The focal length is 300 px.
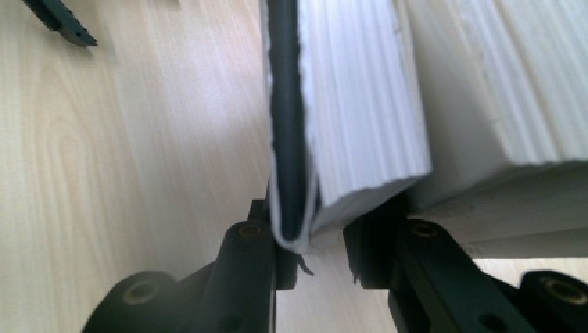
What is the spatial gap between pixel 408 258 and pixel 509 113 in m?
0.037

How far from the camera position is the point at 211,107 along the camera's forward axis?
0.235m

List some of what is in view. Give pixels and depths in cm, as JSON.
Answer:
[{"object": "book", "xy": [361, 104], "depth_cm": 6.2}]

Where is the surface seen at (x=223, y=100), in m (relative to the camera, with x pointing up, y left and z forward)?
(0.052, 0.055, 0.240)

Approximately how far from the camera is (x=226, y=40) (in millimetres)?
254

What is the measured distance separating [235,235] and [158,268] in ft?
0.488

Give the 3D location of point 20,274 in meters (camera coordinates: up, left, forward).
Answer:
(-0.061, 0.154, 0.168)

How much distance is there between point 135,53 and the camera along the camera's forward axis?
8.81 inches

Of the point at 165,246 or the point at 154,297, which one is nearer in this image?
the point at 154,297

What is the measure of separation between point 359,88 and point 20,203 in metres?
0.212

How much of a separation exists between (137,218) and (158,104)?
0.083m

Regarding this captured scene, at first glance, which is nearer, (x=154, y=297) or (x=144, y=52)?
(x=154, y=297)

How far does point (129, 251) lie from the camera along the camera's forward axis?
19.0 centimetres

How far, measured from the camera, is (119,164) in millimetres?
201

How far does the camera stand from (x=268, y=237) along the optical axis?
0.073 meters

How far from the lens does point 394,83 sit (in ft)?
0.206

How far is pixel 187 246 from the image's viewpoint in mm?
204

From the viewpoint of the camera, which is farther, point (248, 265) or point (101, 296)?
point (101, 296)
